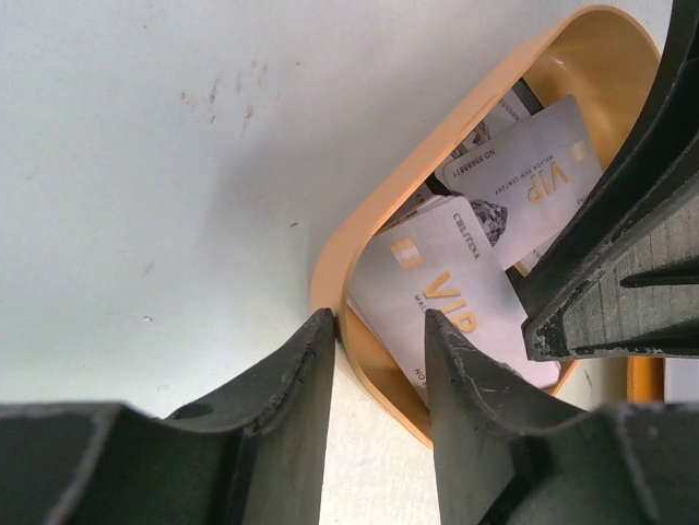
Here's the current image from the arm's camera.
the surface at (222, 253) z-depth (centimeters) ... 17.4
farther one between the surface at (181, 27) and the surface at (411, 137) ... surface at (411, 137)
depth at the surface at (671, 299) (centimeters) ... 12.4
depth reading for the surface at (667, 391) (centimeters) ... 22.5
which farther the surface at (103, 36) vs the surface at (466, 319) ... surface at (466, 319)
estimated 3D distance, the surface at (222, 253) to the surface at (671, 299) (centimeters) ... 14.5
